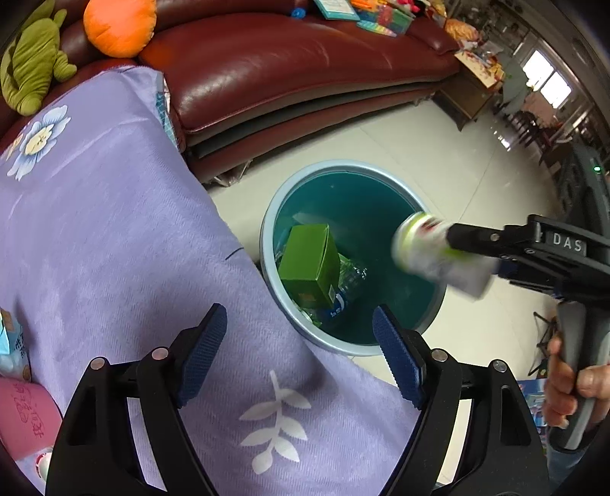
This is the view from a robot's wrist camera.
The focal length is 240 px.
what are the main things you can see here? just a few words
sofa, bin, purple cloth, grippers, plush toy
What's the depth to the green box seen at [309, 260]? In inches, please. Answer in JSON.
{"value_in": 12.4}
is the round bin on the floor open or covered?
it's open at the top, with no lid on it.
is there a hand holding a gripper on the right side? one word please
yes
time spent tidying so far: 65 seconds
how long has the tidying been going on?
it's been going on for 65 seconds.
